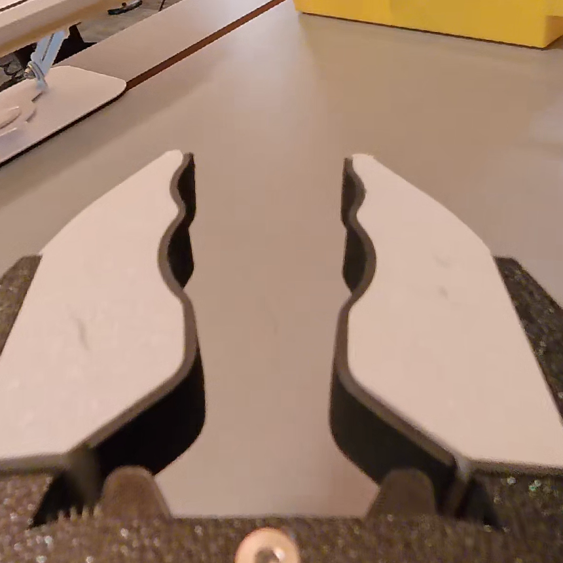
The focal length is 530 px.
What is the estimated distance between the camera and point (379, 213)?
0.102m

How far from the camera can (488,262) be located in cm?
9.2

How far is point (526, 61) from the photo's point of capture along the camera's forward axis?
33.8 centimetres

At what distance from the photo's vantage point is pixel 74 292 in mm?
84

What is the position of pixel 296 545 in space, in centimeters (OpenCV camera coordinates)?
(0.1, 2.5, 5.5)

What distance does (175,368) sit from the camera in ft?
0.244

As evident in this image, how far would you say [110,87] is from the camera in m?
0.466

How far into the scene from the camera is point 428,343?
7.9 centimetres

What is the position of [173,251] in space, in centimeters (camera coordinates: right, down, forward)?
(-2.0, -0.6, 9.5)

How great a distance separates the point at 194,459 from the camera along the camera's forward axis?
19.9 cm

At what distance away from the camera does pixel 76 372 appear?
0.074m
